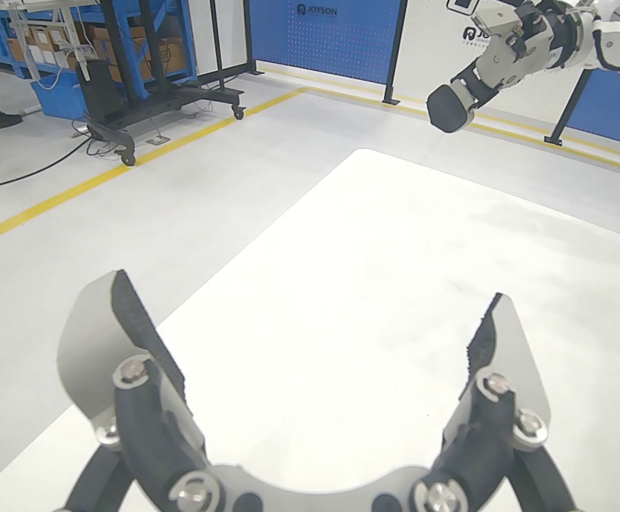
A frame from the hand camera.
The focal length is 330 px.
Less than 0.1 m from the camera: is that where point (116, 326) is? Format: JSON Answer: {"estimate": true}
Next: point (66, 364) or point (47, 506), which is closer to the camera? Format: JSON Answer: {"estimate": "point (66, 364)"}
From this vantage point, how far off is point (480, 85) in m? Format: JSON Answer: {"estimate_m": 0.381}
